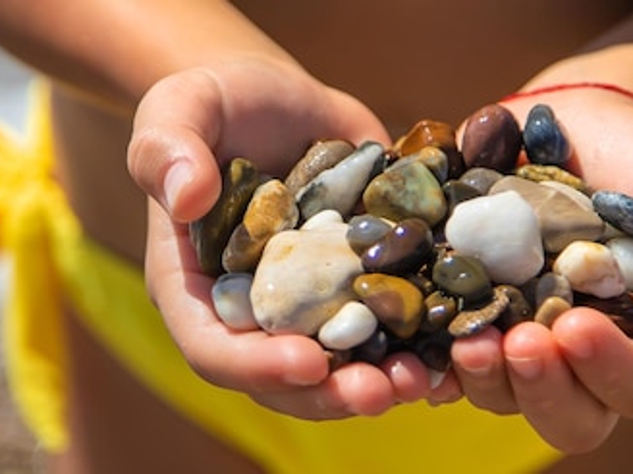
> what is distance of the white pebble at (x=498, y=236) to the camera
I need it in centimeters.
Seen from the camera, the white pebble at (x=498, y=236) lies at a depth of 59.4 cm.
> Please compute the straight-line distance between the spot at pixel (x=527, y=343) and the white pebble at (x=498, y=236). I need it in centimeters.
The actual distance between the spot at pixel (x=527, y=343) and the white pebble at (x=498, y=236) is close to 4.7 cm.
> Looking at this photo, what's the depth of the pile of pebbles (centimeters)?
The distance between the lens and the pile of pebbles is 60.7 cm.
